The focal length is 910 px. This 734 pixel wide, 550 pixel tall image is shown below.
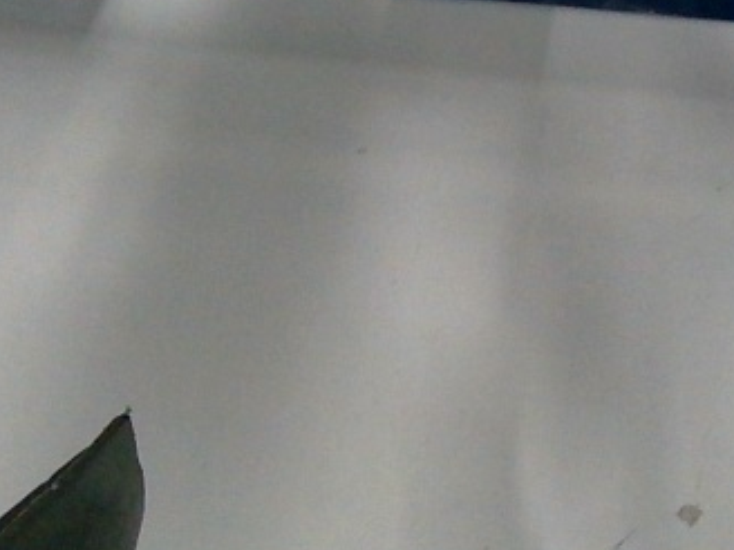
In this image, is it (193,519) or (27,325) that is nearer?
(193,519)

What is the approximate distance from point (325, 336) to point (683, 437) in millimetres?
99

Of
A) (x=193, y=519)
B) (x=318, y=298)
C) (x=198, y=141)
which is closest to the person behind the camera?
(x=193, y=519)

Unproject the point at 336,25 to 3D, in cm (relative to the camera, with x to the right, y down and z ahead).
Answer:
(-1.0, -8.7, 31.2)

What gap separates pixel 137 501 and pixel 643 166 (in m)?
0.208

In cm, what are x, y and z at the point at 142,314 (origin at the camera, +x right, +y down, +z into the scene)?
(-6.4, 1.1, 25.9)

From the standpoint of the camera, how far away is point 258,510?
8.93 inches

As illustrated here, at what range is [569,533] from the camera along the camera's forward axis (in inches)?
8.54

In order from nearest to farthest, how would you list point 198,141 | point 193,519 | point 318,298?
point 193,519, point 318,298, point 198,141

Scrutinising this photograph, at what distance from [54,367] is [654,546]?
165 millimetres

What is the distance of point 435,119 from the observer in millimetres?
287

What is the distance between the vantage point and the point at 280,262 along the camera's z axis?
264 millimetres

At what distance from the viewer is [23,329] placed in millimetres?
260

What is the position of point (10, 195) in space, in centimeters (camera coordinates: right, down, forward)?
(-11.0, -2.5, 28.5)

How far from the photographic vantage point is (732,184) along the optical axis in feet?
0.869

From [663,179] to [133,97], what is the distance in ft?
0.568

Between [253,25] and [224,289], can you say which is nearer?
[224,289]

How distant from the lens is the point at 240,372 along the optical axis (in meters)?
0.247

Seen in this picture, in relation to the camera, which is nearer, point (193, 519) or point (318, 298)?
point (193, 519)

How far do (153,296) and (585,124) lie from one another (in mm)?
142

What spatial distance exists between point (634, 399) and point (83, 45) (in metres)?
0.219

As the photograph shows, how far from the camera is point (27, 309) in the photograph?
0.864 feet

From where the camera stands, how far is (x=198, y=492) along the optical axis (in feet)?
0.757
